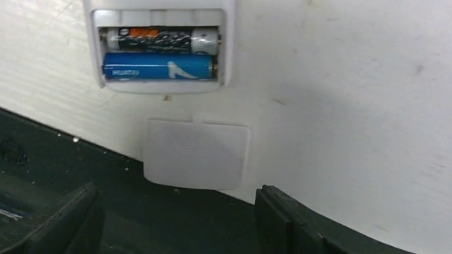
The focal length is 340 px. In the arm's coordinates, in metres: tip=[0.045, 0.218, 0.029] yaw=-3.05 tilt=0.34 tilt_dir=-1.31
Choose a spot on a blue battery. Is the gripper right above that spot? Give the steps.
Blue battery: at (125, 65)
Where the gripper would land: (182, 160)
Gap right in the picture ≈ -0.021 m
Gap up in the picture ≈ 0.051 m
Picture right, in the arm's axes = (cos(yaw), sin(yaw)) = (cos(-3.05), sin(-3.05)) = (-0.996, -0.091)
Picture up, in the arm's axes = (-sin(yaw), cos(yaw)) = (0.091, -0.996)
Move = gap right * picture right + gap up * picture up = -0.021 * (-0.996, -0.091) + 0.051 * (0.091, -0.996) = (0.026, -0.049) m
New position = tip + move = (0.045, 0.218) + (0.026, -0.049) = (0.071, 0.169) m
Distance to move = sqrt(0.026^2 + (-0.049)^2) = 0.055 m
Lined up (within 0.02 m)? 0.055 >= 0.02, so no
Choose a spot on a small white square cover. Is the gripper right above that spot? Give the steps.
Small white square cover: at (194, 154)
Where the gripper would land: (182, 160)
Gap right in the picture ≈ 0.006 m
Gap up in the picture ≈ 0.003 m
Picture right, in the arm's axes = (cos(yaw), sin(yaw)) = (cos(-3.05), sin(-3.05)) = (-0.996, -0.091)
Picture up, in the arm's axes = (-sin(yaw), cos(yaw)) = (0.091, -0.996)
Move = gap right * picture right + gap up * picture up = 0.006 * (-0.996, -0.091) + 0.003 * (0.091, -0.996) = (-0.006, -0.004) m
New position = tip + move = (0.045, 0.218) + (-0.006, -0.004) = (0.039, 0.214) m
Distance to move = sqrt((-0.006)^2 + (-0.004)^2) = 0.007 m
Lined up (within 0.02 m)? 0.007 < 0.02, so yes
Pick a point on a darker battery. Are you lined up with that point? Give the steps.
Darker battery: at (126, 39)
Where the gripper would land: (182, 160)
Gap right in the picture ≈ -0.019 m
Gap up in the picture ≈ 0.061 m
Picture right, in the arm's axes = (cos(yaw), sin(yaw)) = (cos(-3.05), sin(-3.05)) = (-0.996, -0.091)
Picture up, in the arm's axes = (-sin(yaw), cos(yaw)) = (0.091, -0.996)
Move = gap right * picture right + gap up * picture up = -0.019 * (-0.996, -0.091) + 0.061 * (0.091, -0.996) = (0.024, -0.059) m
New position = tip + move = (0.045, 0.218) + (0.024, -0.059) = (0.069, 0.159) m
Distance to move = sqrt(0.024^2 + (-0.059)^2) = 0.064 m
Lined up (within 0.02 m)? 0.064 >= 0.02, so no
